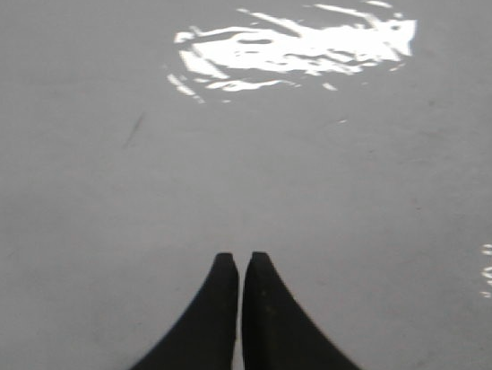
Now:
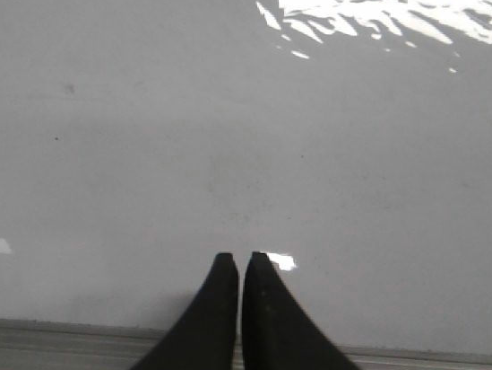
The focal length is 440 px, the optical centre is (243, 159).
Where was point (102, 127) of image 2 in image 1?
out of view
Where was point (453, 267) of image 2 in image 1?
hidden
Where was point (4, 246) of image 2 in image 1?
out of view
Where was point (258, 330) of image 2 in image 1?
on the gripper
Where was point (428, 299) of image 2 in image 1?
out of view
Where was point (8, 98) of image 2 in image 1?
out of view
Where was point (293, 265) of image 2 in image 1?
out of view
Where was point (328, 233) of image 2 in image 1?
hidden
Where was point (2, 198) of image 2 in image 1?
out of view
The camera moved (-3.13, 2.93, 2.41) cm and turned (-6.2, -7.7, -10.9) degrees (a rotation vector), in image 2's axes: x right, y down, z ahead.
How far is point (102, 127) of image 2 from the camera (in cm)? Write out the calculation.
Match in image 1: out of view, so can't triangulate
Depth ~ 15.7 cm
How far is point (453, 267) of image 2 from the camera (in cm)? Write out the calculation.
Match in image 1: hidden, so can't triangulate
Depth ~ 15.2 cm
